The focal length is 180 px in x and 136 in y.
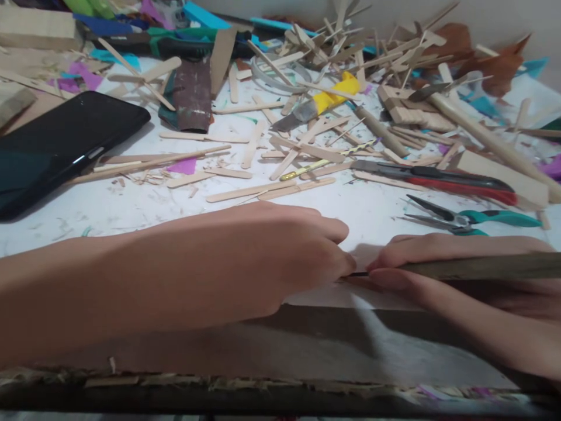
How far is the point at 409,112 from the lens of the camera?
285mm

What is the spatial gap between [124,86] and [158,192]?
154 millimetres

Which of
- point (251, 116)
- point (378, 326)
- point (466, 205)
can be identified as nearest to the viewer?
point (378, 326)

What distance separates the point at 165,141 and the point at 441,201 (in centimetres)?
31.7

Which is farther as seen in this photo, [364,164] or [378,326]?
[364,164]

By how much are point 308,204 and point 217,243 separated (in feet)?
0.416

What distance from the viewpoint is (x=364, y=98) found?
29.7 cm

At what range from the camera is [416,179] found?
243 millimetres

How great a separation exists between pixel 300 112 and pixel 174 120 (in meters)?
0.145

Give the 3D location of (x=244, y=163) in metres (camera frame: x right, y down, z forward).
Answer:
(-0.037, -0.063, 0.184)

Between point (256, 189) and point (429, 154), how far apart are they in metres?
0.259

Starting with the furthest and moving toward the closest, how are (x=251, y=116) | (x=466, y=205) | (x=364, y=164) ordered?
(x=466, y=205), (x=364, y=164), (x=251, y=116)

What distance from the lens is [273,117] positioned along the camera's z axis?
22.3 centimetres

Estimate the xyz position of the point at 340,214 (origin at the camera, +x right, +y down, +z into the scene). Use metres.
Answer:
(0.056, 0.004, 0.196)

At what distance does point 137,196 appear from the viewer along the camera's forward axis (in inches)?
5.33

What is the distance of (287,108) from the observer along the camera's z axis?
237mm

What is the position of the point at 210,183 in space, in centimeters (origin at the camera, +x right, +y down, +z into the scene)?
(-6.5, -3.3, 16.2)

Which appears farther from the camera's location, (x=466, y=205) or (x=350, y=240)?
(x=466, y=205)

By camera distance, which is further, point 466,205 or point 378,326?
point 466,205

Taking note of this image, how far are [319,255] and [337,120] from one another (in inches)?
9.93

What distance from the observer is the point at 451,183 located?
249 millimetres

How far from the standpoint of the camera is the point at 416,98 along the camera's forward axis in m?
0.298

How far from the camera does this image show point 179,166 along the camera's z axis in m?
0.158
